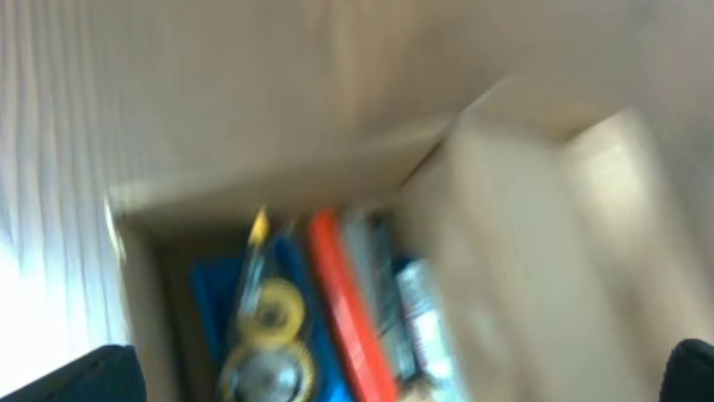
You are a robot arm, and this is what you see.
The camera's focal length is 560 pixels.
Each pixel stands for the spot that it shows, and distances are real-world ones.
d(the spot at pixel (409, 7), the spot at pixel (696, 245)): 9.8 inches
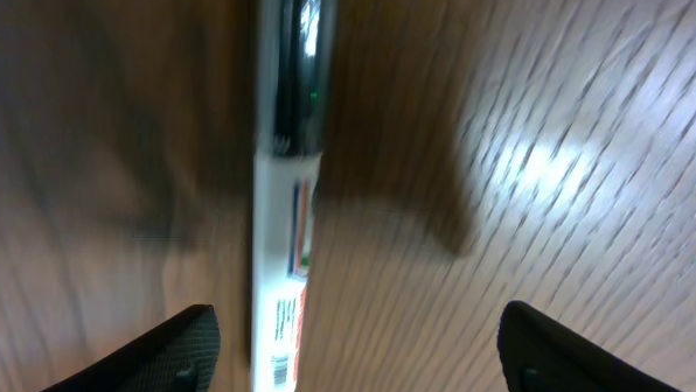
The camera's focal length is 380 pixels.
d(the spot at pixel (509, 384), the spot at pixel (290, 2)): 3.8 inches
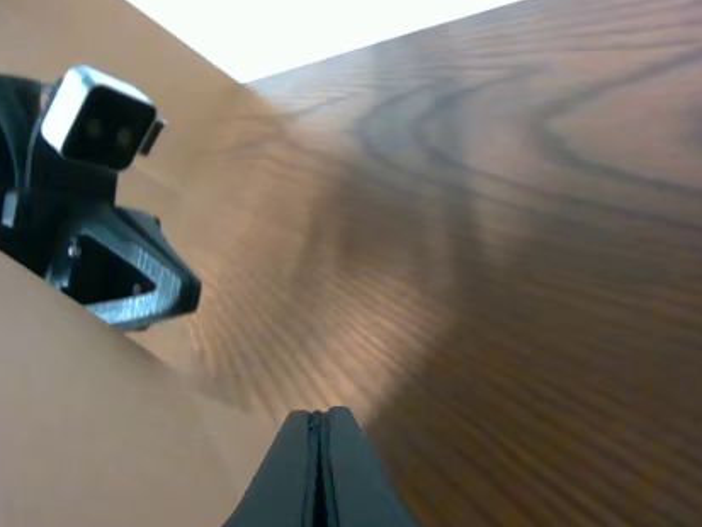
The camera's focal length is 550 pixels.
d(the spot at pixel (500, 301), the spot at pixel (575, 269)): 1.6 inches
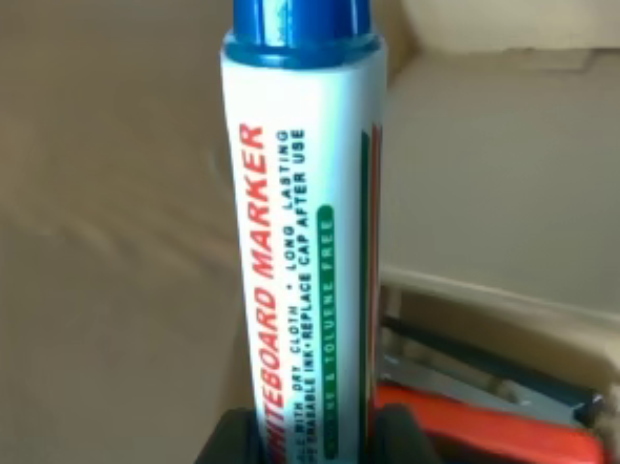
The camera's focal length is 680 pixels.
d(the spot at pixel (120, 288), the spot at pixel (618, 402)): 11.4 inches
